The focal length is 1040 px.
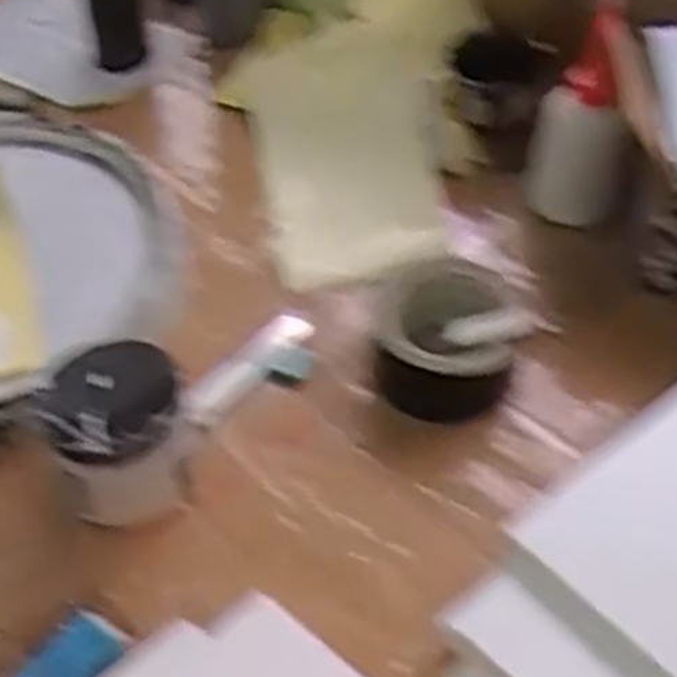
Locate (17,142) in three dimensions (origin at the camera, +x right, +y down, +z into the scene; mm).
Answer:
(-239, -146, 764)

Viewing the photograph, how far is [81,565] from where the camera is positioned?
23.35 inches

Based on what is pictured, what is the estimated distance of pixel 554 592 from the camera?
21.04 inches

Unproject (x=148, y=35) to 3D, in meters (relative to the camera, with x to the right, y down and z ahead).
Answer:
(-0.157, -0.250, 0.853)

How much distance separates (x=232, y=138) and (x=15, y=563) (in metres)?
0.404

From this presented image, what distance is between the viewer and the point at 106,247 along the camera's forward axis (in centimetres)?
72.1

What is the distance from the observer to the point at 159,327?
2.246 ft

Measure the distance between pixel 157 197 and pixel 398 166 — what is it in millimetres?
190

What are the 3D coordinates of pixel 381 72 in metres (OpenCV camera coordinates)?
(0.033, -0.206, 0.805)

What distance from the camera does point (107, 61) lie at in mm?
865

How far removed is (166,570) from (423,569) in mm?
148

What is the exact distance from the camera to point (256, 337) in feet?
2.296

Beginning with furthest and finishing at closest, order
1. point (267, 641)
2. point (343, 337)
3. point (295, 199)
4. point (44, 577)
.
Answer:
point (295, 199) → point (343, 337) → point (44, 577) → point (267, 641)

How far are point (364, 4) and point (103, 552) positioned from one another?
529mm

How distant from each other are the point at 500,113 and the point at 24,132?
0.352m

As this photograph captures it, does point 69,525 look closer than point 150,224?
Yes

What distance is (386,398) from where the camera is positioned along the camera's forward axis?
65.3 cm

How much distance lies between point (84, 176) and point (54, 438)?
10.45 inches

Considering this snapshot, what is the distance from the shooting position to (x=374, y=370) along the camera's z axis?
25.79 inches

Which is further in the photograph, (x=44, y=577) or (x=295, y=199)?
(x=295, y=199)

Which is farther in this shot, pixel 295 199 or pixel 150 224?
pixel 295 199

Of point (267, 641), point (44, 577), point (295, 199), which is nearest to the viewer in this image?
point (267, 641)

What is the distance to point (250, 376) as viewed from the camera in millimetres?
666
